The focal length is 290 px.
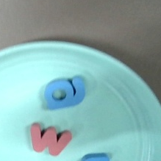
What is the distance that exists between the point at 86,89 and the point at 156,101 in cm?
5.4

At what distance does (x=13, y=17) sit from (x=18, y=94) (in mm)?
62

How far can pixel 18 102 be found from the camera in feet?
0.772

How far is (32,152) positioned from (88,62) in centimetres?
9.6

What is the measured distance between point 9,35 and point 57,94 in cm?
6.1

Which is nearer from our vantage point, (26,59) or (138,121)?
(26,59)

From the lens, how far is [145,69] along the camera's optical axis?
0.245 metres

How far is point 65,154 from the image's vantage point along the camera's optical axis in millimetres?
252

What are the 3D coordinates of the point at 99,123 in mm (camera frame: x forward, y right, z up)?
(246, 16, -37)

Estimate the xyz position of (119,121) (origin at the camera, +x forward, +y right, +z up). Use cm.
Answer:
(24.6, 3.2, -3.5)

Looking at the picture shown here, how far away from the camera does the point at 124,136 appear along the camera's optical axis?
0.250 meters

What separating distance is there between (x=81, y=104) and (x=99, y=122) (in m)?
0.023

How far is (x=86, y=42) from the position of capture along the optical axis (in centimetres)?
23.5

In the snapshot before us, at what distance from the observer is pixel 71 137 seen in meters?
0.246

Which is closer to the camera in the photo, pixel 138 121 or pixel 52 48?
pixel 52 48

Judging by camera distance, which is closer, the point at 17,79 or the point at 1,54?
the point at 1,54

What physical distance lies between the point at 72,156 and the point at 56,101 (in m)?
0.055

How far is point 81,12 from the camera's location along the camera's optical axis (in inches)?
9.00

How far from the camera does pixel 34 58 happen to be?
0.724ft

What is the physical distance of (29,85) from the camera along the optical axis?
0.761ft

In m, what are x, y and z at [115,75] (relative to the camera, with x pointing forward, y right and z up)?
(0.225, 0.026, 0.004)
